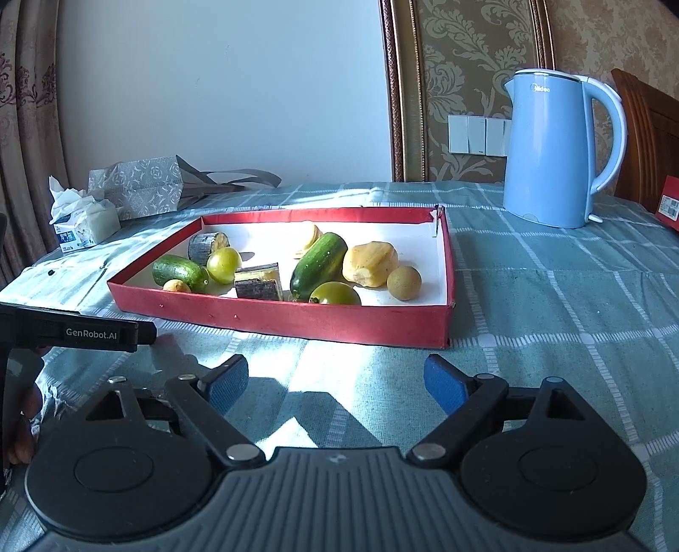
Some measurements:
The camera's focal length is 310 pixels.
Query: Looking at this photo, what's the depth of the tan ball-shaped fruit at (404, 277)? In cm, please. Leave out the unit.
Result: 24.0
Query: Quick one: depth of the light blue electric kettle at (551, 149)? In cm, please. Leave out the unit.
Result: 34.4
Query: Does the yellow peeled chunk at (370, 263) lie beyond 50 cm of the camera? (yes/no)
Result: no
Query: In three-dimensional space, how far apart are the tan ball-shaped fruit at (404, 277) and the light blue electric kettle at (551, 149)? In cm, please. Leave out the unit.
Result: 33.0
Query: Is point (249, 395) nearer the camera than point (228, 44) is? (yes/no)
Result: yes
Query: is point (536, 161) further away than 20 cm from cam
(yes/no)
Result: yes
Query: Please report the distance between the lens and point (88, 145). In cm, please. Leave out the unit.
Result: 85.0
